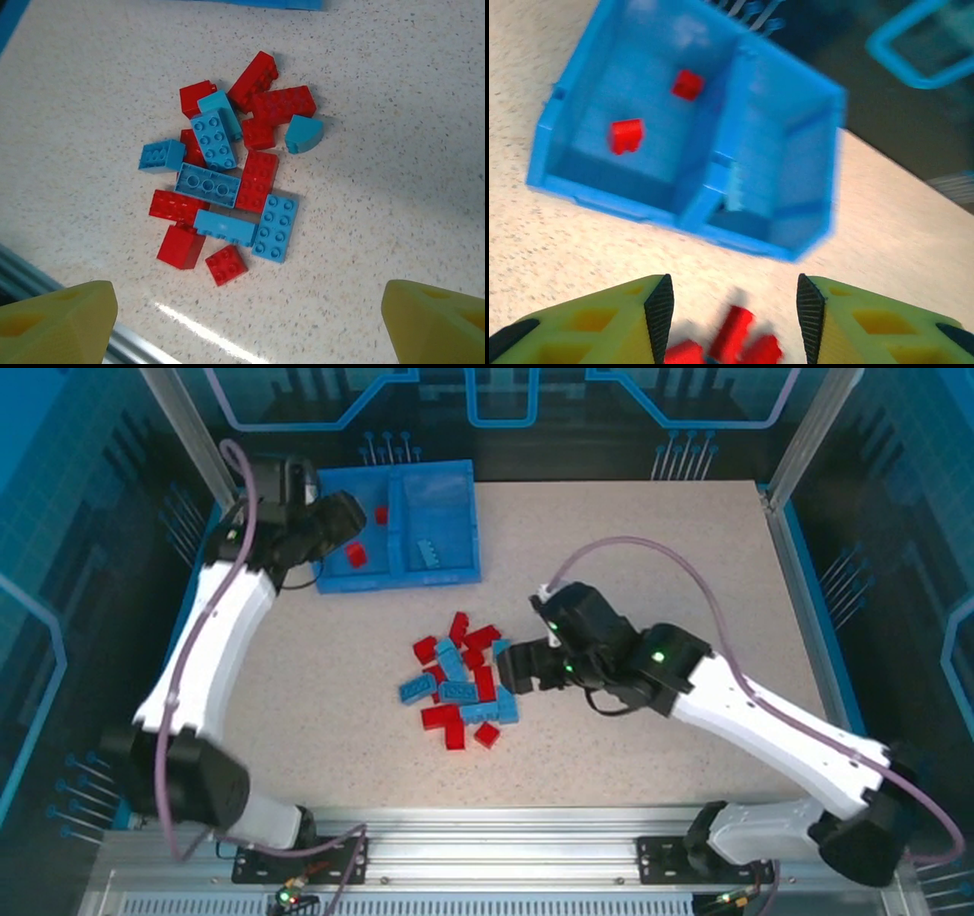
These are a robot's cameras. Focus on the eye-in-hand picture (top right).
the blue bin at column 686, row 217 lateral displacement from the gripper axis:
left: 5.0 cm
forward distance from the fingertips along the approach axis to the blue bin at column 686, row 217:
18.1 cm
